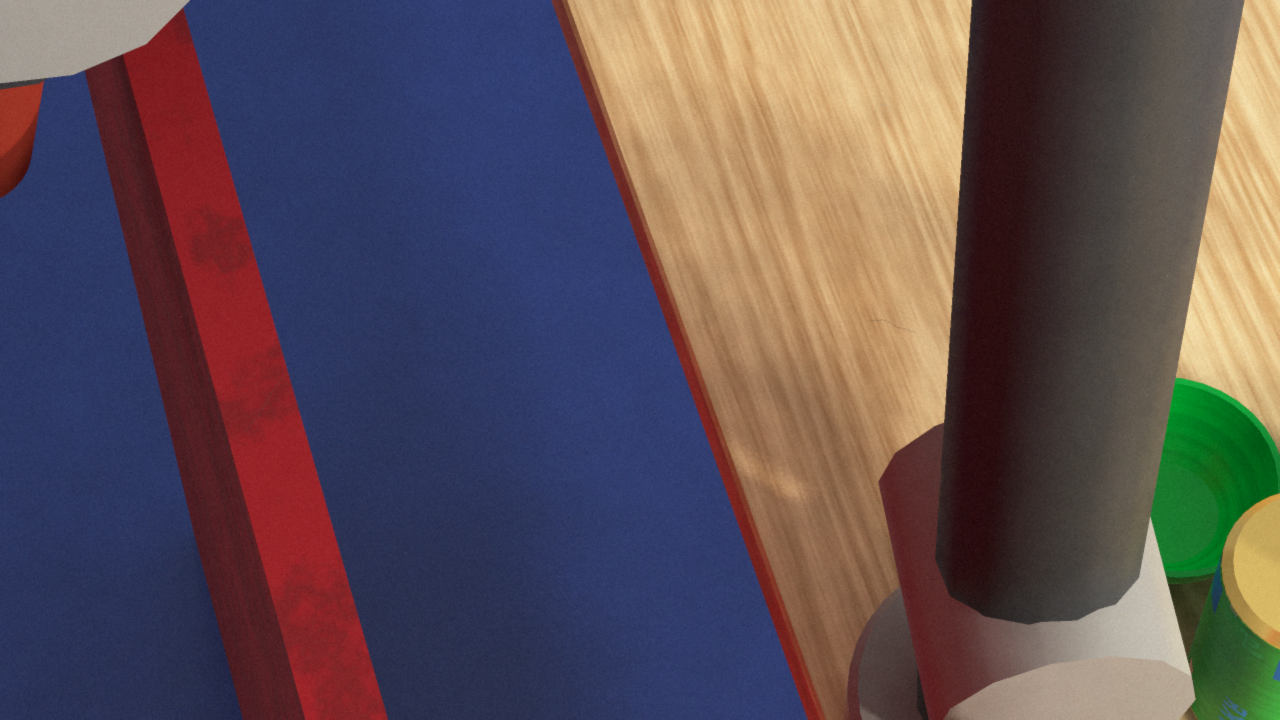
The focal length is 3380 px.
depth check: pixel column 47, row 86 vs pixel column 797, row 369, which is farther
pixel column 47, row 86

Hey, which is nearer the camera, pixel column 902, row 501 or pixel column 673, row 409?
pixel column 902, row 501

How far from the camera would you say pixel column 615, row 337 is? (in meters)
2.35 m

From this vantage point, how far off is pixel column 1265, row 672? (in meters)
1.33 m

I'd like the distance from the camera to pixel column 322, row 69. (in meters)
2.46 m

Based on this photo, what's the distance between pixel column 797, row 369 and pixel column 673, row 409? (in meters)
0.83 m

